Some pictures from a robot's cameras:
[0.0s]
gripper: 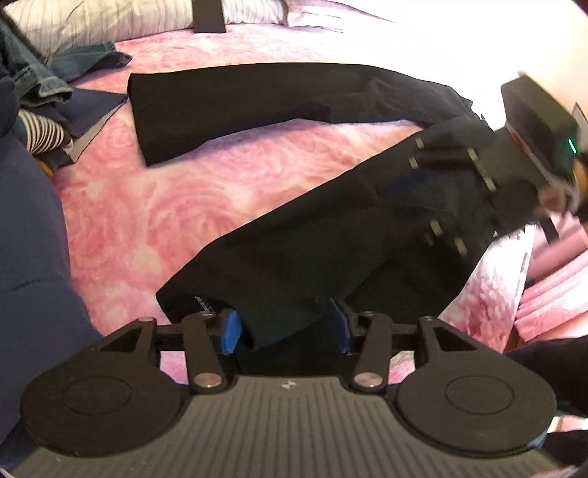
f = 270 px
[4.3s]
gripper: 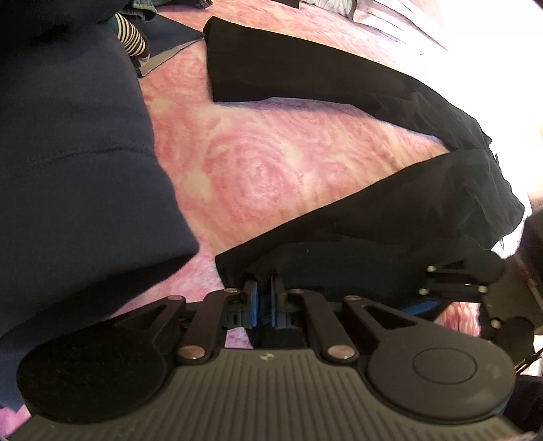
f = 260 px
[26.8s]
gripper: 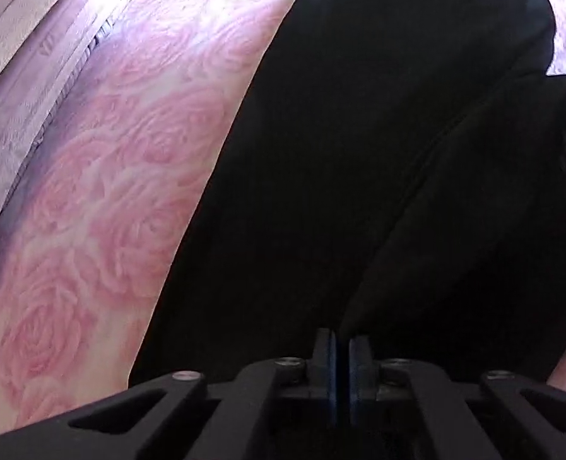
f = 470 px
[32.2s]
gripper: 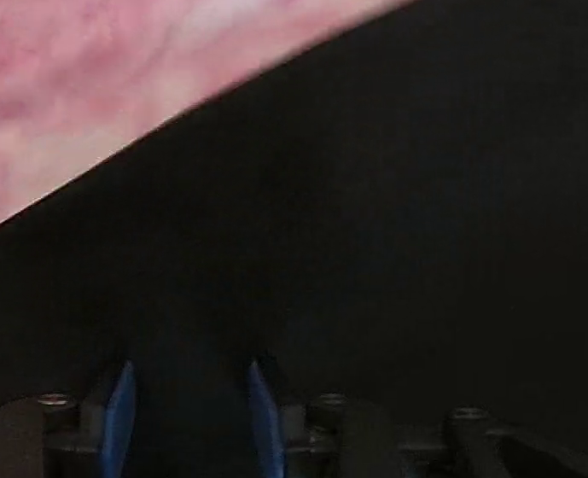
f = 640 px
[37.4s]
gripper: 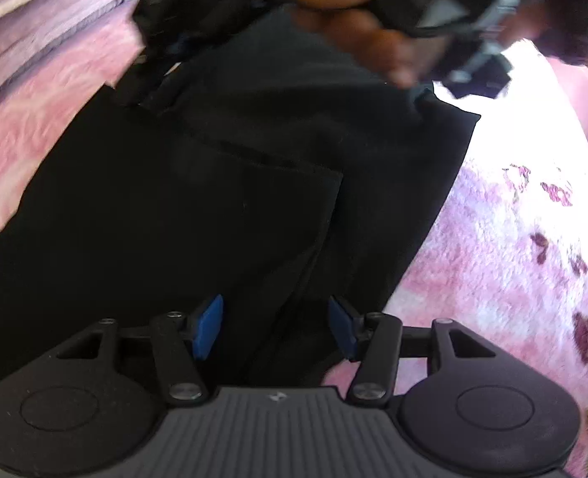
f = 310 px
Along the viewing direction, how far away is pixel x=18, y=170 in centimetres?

~20.4 cm

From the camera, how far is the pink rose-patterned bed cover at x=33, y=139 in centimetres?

~22.2 cm

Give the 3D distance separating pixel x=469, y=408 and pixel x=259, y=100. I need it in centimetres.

~21.6 cm

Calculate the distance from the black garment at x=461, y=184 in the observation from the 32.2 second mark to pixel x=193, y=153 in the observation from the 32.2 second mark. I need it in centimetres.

~8.3 cm

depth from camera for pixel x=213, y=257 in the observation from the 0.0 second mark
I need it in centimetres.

~18.9 cm

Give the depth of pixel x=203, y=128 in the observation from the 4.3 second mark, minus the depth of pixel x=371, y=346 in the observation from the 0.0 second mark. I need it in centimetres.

14.7 cm

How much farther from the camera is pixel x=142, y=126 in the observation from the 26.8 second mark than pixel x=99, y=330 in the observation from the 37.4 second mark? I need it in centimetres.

36.4 cm

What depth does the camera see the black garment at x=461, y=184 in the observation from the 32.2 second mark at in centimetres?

~19.1 cm

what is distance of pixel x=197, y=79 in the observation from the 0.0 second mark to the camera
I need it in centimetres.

~33.1 cm

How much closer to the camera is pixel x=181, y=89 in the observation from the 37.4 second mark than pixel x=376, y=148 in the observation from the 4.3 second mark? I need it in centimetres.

10.8 cm

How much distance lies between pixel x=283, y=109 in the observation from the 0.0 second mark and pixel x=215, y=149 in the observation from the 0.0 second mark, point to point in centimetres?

~11.4 cm

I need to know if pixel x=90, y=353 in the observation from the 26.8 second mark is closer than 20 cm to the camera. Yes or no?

No

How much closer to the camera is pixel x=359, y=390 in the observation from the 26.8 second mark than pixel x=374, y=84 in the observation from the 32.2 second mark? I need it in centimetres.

9.5 cm

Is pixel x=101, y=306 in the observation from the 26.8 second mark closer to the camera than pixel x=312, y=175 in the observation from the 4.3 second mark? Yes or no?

No

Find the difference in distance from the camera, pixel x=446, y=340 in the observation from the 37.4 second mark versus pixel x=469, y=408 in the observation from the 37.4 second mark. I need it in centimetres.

~3.2 cm

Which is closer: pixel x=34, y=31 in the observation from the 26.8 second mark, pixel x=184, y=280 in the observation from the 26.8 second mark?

Pixel x=184, y=280 in the observation from the 26.8 second mark

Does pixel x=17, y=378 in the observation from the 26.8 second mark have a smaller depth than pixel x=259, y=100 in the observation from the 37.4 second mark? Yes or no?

No

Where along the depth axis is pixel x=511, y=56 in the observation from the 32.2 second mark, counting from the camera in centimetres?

~20.7 cm

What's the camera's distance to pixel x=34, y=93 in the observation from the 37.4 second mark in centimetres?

~25.9 cm

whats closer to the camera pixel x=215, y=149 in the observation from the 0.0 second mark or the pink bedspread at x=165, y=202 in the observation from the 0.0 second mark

The pink bedspread at x=165, y=202 in the observation from the 0.0 second mark

